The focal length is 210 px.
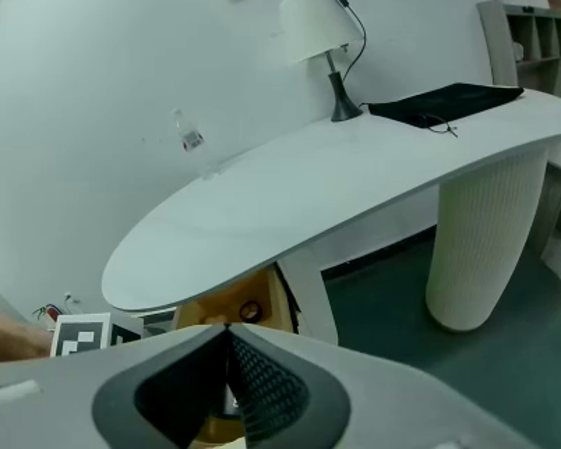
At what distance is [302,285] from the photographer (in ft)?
1.448

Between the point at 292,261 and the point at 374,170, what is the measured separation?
0.688 feet

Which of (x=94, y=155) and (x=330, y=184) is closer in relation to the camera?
(x=330, y=184)

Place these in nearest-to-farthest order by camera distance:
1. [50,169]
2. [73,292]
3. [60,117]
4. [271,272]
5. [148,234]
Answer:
[271,272], [148,234], [60,117], [50,169], [73,292]

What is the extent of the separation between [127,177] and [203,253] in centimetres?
62.9

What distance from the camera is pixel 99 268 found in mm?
855

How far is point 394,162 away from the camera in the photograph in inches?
12.13

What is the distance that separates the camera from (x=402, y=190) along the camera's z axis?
0.821 ft

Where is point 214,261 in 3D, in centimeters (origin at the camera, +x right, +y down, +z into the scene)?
(-8.7, 5.0, 26.9)

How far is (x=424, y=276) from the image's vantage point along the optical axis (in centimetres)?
89.6

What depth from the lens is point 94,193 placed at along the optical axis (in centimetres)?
65.9

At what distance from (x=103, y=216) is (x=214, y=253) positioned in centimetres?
80.1

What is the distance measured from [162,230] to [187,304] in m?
0.177

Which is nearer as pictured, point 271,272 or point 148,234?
point 271,272

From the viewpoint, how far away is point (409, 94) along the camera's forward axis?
644mm

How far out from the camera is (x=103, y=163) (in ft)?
2.008

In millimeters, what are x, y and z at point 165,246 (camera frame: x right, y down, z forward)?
(-215, 42, 358)

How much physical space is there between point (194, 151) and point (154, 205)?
353 millimetres

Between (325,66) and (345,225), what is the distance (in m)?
0.608

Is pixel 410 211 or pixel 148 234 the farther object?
pixel 410 211

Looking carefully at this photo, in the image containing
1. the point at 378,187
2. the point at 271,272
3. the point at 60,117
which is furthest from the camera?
the point at 60,117

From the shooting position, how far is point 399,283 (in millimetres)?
926

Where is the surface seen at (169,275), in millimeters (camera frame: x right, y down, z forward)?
(-160, 77, 277)
